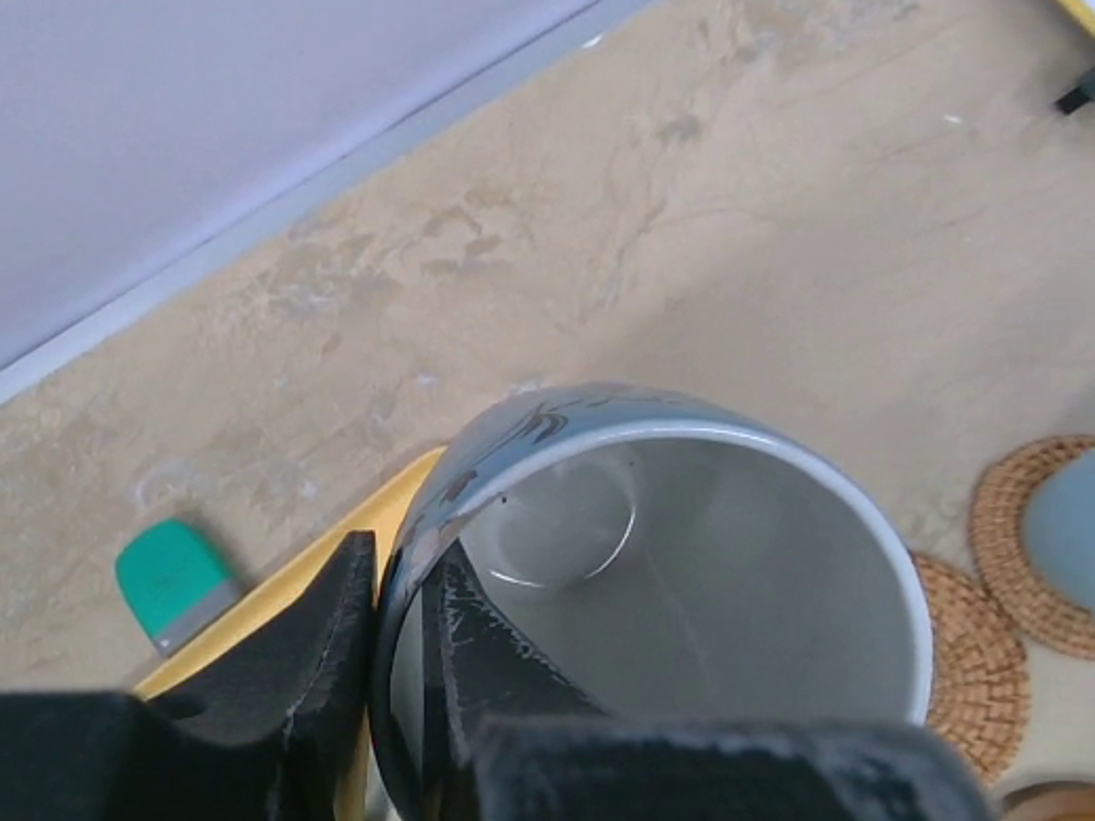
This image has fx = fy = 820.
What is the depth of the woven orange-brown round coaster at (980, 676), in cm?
33.3
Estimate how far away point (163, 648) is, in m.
0.36
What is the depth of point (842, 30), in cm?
42.5
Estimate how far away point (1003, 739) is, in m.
0.34
